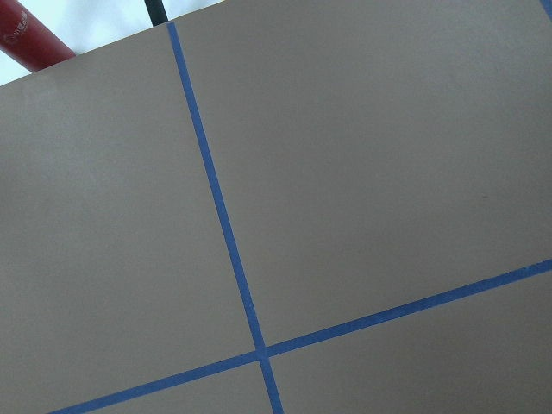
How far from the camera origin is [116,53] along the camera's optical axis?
48.8 centimetres

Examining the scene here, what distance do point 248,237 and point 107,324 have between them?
17.7 cm

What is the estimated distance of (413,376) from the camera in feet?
1.237

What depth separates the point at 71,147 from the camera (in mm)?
472

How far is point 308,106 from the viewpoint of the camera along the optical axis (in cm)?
44.1

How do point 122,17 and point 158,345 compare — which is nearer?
point 158,345

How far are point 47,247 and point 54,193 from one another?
63 millimetres

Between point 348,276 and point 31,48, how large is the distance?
508mm

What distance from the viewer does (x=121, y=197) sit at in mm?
451

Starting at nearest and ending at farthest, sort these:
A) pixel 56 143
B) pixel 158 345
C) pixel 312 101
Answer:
1. pixel 158 345
2. pixel 312 101
3. pixel 56 143

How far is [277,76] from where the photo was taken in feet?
1.485

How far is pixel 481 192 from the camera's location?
399 mm

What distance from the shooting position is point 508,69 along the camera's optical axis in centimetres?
41.8

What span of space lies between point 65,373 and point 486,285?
436 millimetres

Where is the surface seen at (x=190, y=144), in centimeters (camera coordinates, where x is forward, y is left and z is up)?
(45.2, 9.7, 7.3)

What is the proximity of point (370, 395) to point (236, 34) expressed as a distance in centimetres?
41.4

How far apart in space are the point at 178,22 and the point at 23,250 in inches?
12.68

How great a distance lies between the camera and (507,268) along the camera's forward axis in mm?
383

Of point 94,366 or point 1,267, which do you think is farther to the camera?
point 1,267

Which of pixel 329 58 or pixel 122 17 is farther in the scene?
pixel 122 17

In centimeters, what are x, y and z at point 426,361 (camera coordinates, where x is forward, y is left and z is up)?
(37.8, -14.1, -14.4)

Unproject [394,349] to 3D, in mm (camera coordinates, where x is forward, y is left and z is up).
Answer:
(383, -113, -134)

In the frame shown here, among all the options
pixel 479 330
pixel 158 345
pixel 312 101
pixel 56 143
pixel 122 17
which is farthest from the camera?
pixel 122 17
